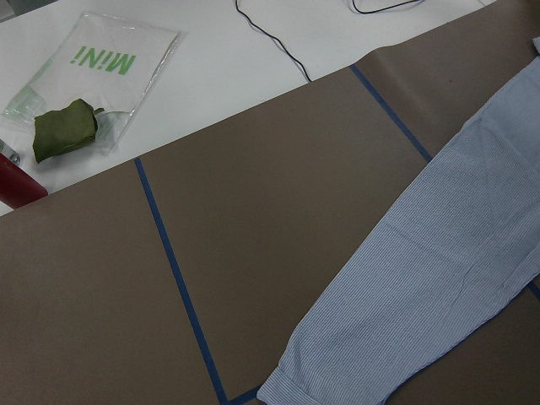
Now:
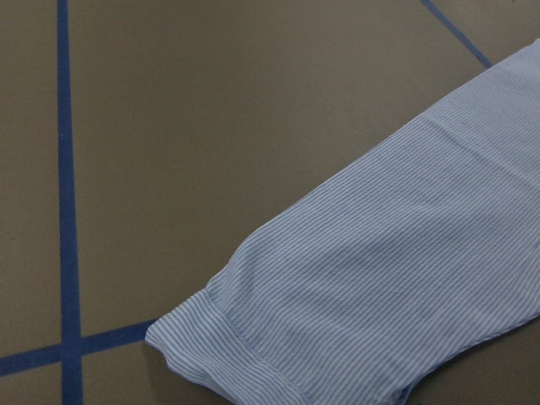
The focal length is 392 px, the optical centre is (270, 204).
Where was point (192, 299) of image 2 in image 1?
[273, 373]
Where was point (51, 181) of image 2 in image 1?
[184, 318]
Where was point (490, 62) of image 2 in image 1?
[430, 156]
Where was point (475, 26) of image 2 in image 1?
[419, 120]
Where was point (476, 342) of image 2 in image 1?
[417, 370]
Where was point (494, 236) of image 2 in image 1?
[428, 303]
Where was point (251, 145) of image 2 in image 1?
[282, 268]
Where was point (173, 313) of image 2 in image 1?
[266, 383]
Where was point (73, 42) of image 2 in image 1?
[161, 212]
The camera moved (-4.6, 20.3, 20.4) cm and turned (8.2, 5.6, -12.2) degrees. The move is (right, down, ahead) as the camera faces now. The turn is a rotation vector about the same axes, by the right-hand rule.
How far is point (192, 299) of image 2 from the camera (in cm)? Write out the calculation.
Same point in image 1: (273, 373)
Lens distortion: small
Without the rotation = (273, 373) rotated by (-8.2, -5.6, 12.2) degrees = (188, 438)
Disparity in y = 438 − 299 = 139 px
Pixels from centre = 438 − 204 = 234 px
Depth = (focal length × move down − pixels from centre × move ahead) ÷ disparity = (392 × 20.3 − 234 × 20.4) ÷ 139 = (7957.6 − 4773.6) ÷ 139 = 3184 ÷ 139 = 22.9 cm
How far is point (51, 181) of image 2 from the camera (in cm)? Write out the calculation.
Same point in image 1: (184, 318)
Lens distortion: small
Without the rotation = (184, 318) rotated by (-8.2, -5.6, 12.2) degrees = (107, 359)
Disparity in y = 359 − 181 = 178 px
Pixels from centre = 359 − 204 = 155 px
Depth = (focal length × move down − pixels from centre × move ahead) ÷ disparity = (392 × 20.3 − 155 × 20.4) ÷ 178 = (7957.6 − 3162) ÷ 178 = 4795.6 ÷ 178 = 26.9 cm
